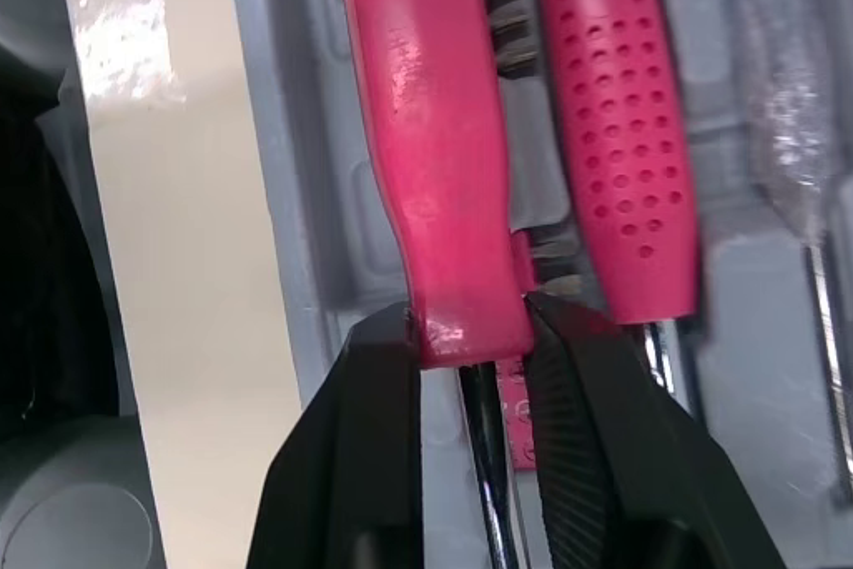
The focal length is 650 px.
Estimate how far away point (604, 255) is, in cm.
12.3
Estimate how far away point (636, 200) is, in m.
0.120
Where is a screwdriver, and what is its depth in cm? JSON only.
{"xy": [609, 47], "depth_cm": 12.0}
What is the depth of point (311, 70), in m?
0.143
